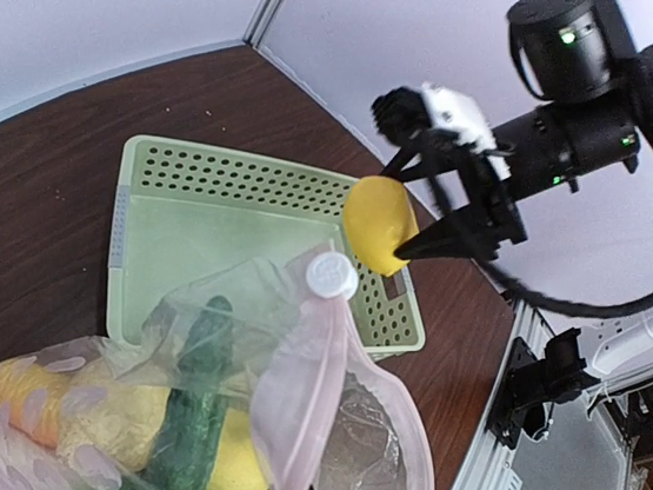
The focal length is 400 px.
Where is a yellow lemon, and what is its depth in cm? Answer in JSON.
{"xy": [379, 217], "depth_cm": 29.9}
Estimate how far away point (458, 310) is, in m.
0.56
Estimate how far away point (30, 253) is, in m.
0.33
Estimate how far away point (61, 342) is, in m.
0.31
